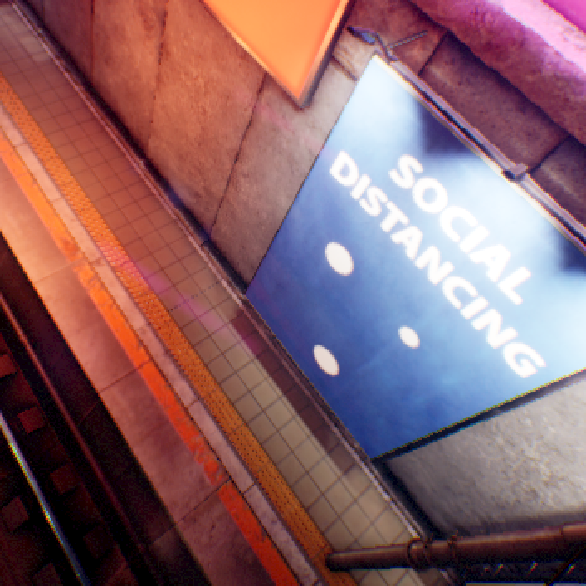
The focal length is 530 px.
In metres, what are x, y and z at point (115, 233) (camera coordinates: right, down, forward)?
(-3.06, -1.04, 8.80)

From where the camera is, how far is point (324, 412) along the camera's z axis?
8688mm

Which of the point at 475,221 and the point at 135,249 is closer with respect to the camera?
the point at 475,221

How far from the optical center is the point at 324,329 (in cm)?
643

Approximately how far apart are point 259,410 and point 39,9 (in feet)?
29.8

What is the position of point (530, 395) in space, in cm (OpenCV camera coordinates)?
(186, 77, 465)

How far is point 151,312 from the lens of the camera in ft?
27.7

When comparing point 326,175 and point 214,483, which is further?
point 214,483

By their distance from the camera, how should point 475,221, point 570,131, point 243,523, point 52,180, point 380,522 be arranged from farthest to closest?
point 52,180 > point 380,522 > point 243,523 > point 475,221 > point 570,131

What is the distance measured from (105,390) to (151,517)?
190cm

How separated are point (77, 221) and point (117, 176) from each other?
1.18 metres

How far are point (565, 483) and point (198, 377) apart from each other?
4.75m

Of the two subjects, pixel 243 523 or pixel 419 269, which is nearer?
pixel 419 269

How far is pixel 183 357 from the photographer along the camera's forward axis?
830 cm

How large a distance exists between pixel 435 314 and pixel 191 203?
530 centimetres

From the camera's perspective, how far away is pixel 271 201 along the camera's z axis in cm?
711

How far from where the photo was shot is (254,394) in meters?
8.45

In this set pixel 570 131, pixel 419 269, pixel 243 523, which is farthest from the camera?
pixel 243 523

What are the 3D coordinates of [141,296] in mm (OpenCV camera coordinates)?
(-2456, 21, 8485)

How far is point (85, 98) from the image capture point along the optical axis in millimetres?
9786

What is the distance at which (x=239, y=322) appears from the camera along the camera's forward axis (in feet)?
29.0

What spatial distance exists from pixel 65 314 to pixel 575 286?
6828mm

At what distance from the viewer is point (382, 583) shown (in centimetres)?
797
